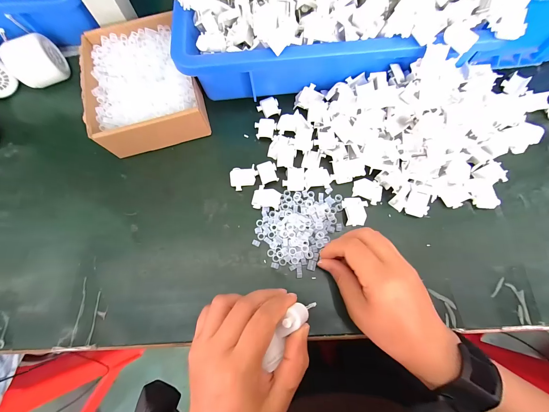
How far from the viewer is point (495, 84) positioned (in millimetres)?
337

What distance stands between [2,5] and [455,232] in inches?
25.47

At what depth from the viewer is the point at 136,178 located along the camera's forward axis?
0.327 m

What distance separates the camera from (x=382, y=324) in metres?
0.218

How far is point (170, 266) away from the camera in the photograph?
0.285 metres

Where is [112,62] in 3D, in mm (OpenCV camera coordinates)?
(-219, -194, 334)

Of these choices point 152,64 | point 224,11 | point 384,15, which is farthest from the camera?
point 152,64

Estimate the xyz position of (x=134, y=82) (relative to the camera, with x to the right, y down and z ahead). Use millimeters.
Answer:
(-187, -164, 327)

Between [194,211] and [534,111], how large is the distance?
46.4cm

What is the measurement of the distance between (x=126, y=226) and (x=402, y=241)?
0.333 m

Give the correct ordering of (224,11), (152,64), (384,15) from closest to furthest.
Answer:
(384,15) < (224,11) < (152,64)

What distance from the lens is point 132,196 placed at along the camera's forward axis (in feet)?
1.037

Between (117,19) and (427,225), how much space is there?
47.9 cm

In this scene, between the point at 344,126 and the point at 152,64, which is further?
the point at 152,64

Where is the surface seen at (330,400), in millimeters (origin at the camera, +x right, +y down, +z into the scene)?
(79, 273, 346)

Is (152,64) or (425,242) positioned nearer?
(425,242)

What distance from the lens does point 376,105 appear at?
0.936ft

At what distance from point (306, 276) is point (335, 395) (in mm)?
219

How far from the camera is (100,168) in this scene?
334 mm

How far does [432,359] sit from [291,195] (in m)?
0.205

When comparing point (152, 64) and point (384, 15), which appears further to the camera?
point (152, 64)

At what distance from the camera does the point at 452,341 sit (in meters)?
0.212

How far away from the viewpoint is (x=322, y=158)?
0.314 metres
